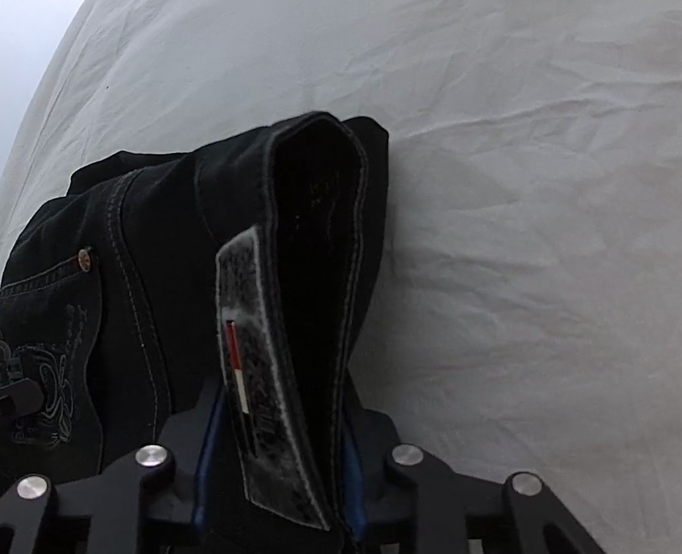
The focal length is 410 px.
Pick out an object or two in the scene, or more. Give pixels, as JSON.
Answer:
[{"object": "pants", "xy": [141, 279]}]

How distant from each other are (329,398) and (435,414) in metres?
0.035

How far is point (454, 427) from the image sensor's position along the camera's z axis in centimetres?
11.0

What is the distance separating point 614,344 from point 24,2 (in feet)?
6.279

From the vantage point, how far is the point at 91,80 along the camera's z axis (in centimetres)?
33.1

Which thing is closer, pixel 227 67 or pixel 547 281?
pixel 547 281

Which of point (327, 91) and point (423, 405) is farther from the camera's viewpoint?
point (327, 91)

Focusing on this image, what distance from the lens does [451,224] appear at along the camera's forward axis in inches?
5.08

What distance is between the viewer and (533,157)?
123 millimetres

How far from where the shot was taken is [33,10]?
1015 millimetres

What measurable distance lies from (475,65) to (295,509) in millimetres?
166

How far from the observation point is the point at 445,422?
0.111m

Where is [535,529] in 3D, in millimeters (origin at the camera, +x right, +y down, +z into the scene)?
(39, 46, 60)

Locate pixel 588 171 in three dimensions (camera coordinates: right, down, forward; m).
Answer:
(0.082, -0.033, 0.113)

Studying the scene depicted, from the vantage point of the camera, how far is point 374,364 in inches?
4.94

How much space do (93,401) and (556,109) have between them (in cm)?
22.8

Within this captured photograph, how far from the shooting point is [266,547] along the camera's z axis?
0.349ft

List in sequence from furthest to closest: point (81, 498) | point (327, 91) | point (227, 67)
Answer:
point (227, 67)
point (327, 91)
point (81, 498)
